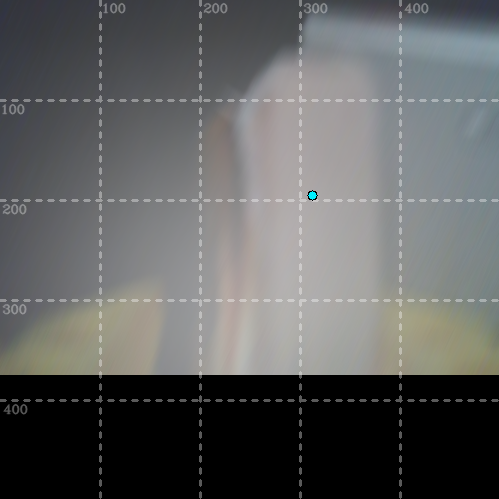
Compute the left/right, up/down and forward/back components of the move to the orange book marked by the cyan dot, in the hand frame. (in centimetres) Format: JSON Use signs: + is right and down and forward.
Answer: {"right_cm": 1.2, "down_cm": -4.3, "forward_cm": -1.4}
